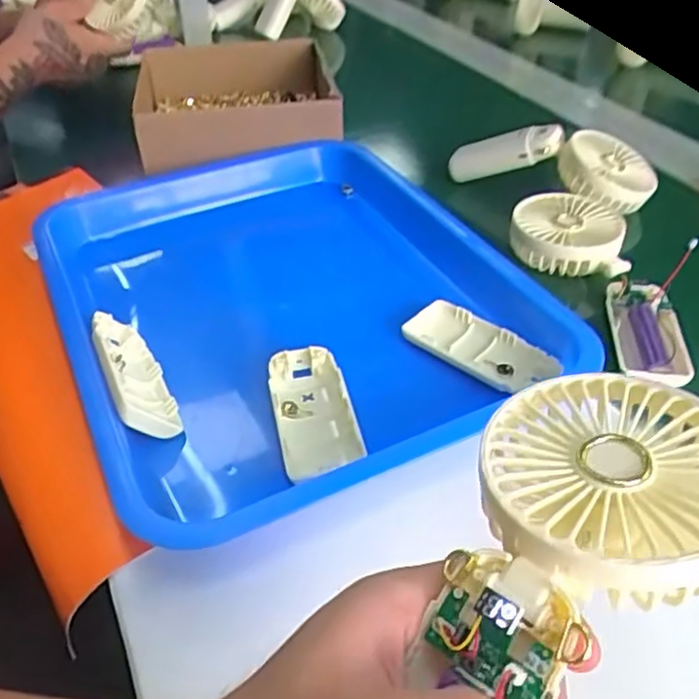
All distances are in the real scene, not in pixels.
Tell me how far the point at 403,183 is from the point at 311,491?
1.006 ft

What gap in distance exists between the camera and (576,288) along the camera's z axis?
0.558 m

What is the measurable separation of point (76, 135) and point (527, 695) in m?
0.808

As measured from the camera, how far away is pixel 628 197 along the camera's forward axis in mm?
608

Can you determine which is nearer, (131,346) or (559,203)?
(131,346)

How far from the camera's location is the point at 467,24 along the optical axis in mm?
1238

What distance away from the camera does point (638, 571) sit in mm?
200

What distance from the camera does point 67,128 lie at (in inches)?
32.21

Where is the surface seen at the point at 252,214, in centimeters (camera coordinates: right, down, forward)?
(-9.3, -12.9, 66.0)

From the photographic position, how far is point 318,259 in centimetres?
68.0

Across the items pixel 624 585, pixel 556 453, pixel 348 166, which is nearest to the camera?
pixel 624 585

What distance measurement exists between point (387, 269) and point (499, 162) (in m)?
0.153

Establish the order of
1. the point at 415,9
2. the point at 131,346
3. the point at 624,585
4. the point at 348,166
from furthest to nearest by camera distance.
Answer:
the point at 415,9 > the point at 348,166 > the point at 131,346 > the point at 624,585

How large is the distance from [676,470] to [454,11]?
111.9cm

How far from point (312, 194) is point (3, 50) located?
39.7cm

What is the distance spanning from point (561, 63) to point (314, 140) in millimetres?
771

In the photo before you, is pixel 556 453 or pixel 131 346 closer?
pixel 556 453

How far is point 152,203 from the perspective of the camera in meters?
0.595

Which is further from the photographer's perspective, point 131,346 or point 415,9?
point 415,9

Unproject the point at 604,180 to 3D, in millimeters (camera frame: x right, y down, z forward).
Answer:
(223, -148, 603)

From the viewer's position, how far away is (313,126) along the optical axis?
64.6 centimetres

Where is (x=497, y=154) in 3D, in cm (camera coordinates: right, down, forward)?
(13.9, -18.3, 64.6)

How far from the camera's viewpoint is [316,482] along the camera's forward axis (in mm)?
360
